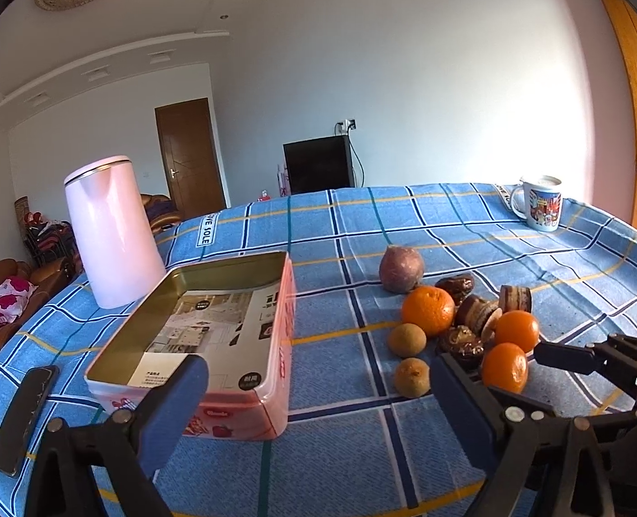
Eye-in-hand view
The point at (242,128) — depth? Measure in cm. About 314.6 centimeters.
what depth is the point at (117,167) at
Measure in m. Around 0.300 meters.
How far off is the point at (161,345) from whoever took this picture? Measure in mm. The camera is 235 millimeters from the point at (161,345).
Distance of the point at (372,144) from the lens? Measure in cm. I'd say 164.4 centimeters.
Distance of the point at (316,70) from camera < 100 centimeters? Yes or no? No
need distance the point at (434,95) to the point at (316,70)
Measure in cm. The distance is about 103.3 centimeters.
